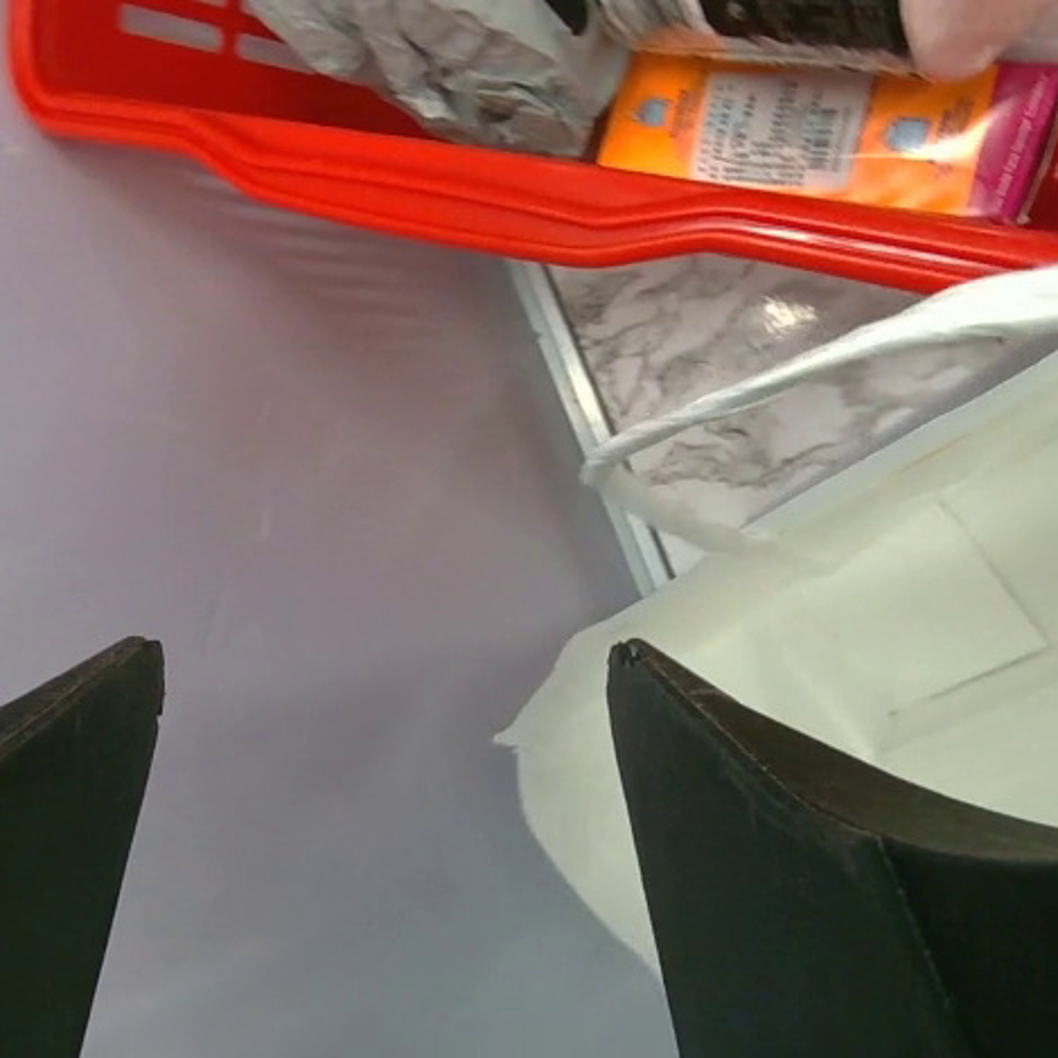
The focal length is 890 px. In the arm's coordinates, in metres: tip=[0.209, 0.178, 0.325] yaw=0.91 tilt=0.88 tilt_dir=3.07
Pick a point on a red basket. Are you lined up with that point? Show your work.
Red basket: at (186, 77)
Where the gripper would land if lowered straight down: (789, 490)
Offset right in the picture ~ -0.168 m
Offset up in the picture ~ 0.154 m
Picture right, in the arm's axes = (cos(yaw), sin(yaw)) = (cos(0.91), sin(0.91)) = (0.614, 0.790)
Picture up, in the arm's axes = (-sin(yaw), cos(yaw)) = (-0.790, 0.614)
Move = offset right * picture right + offset up * picture up = -0.168 * (0.614, 0.790) + 0.154 * (-0.790, 0.614) = (-0.225, -0.038) m
Target = tip + move = (0.209, 0.178) + (-0.225, -0.038) = (-0.016, 0.140) m
Length of the move = sqrt((-0.225)**2 + (-0.038)**2) = 0.228 m
Lined up (within 0.02 m)? 0.228 >= 0.02, so no
